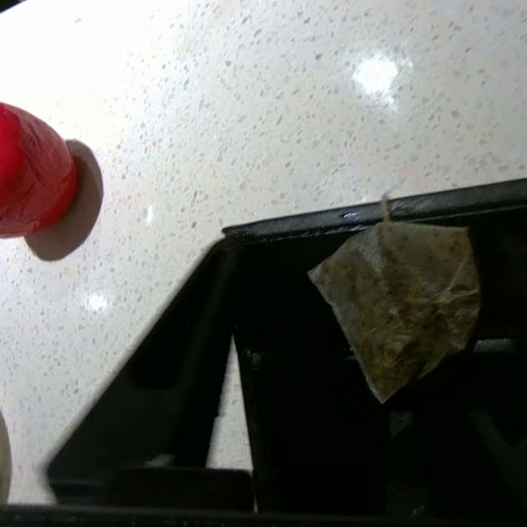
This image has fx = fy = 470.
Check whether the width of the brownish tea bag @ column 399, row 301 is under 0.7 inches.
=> No.
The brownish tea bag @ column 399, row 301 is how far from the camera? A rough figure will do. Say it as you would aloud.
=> Four inches.
